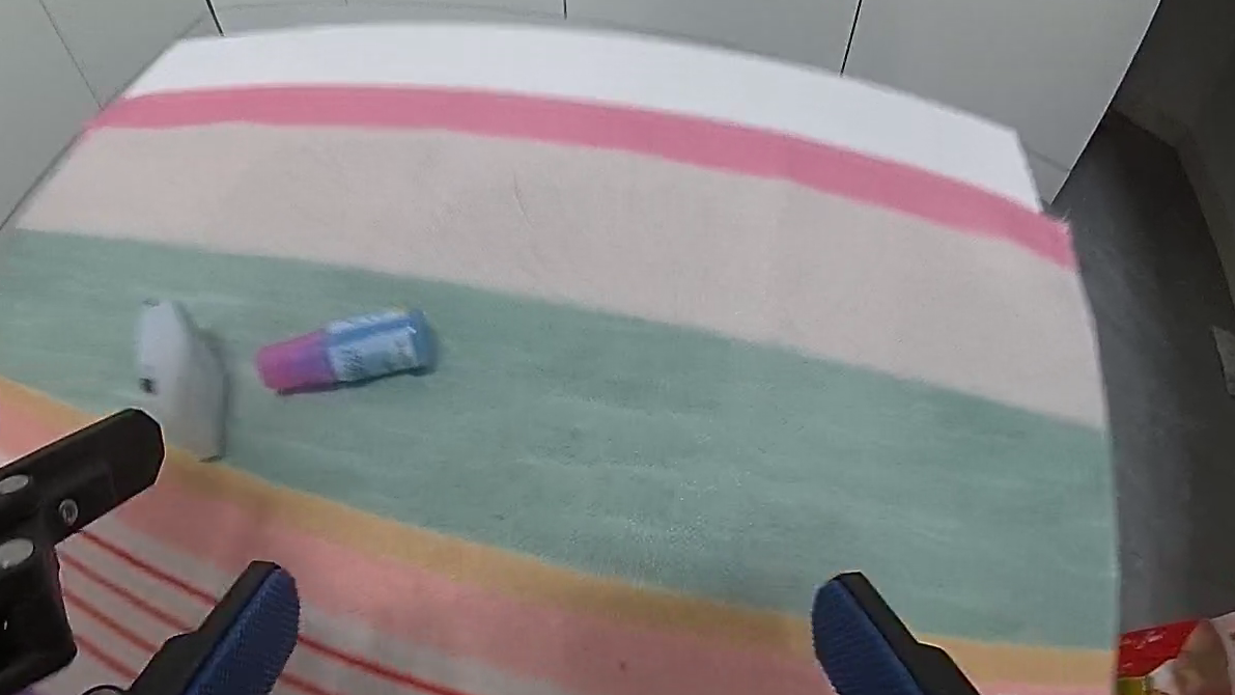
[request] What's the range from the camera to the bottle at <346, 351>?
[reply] 0.191 m
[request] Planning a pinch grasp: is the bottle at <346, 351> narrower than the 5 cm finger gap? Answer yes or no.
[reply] yes
